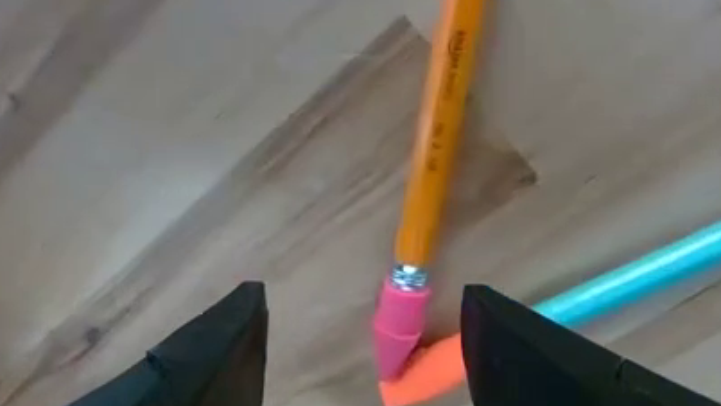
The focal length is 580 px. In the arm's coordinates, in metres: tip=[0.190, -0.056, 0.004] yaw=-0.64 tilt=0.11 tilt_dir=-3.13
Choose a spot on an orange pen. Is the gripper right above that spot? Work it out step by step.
Orange pen: pixel (399, 320)
Going straight down, the gripper lands at: (375, 243)
Error right in the image ≈ 0.006 m
Error up in the image ≈ -0.016 m
Image right, in the arm's axes = (cos(yaw), sin(yaw)) = (cos(-0.64), sin(-0.64)) = (0.802, -0.597)
Image up, in the arm's axes = (-sin(yaw), cos(yaw)) = (0.597, 0.802)
Move = error right · image right + error up · image up = 0.006 · (0.802, -0.597) + (-0.016) · (0.597, 0.802) = (-0.005, -0.016) m
Target = tip + move = (0.190, -0.056) + (-0.005, -0.016) = (0.185, -0.072) m
Length of the move = √((-0.005)² + (-0.016)²) = 0.017 m
Lined up (within 0.02 m)? 0.017 < 0.02, so yes
